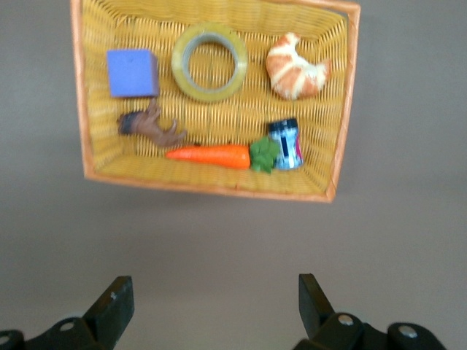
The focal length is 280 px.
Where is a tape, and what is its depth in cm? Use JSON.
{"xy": [208, 32], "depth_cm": 39.9}
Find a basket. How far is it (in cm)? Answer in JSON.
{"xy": [106, 25], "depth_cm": 41.8}
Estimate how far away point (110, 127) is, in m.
0.46
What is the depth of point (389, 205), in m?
0.51
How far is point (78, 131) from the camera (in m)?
0.48
